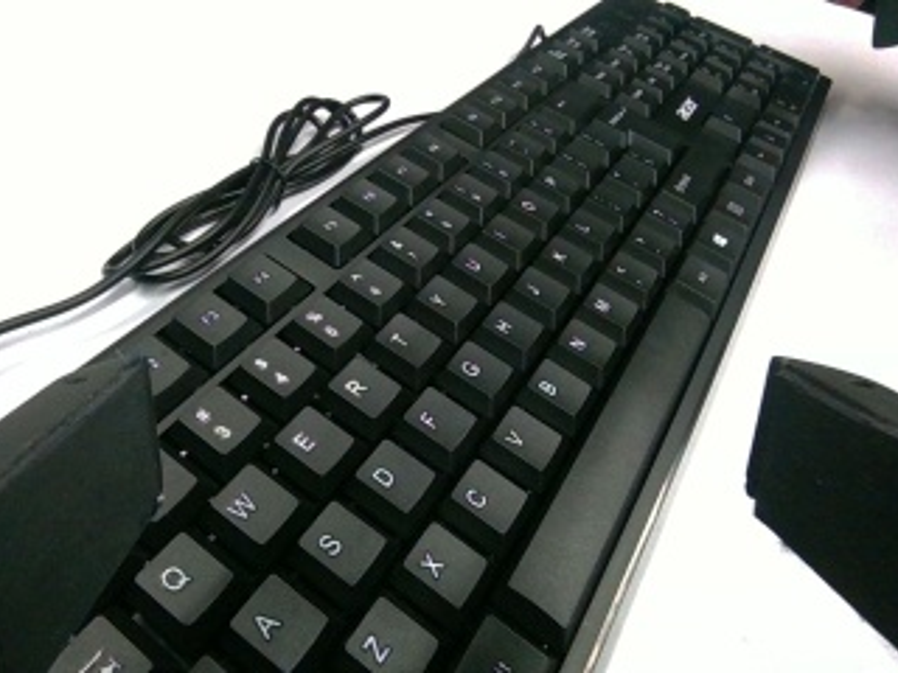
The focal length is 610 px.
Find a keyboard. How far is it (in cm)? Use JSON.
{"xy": [433, 371], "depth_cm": 16.0}
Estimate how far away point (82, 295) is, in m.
0.166
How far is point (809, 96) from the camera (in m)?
0.304
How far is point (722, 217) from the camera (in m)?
0.220
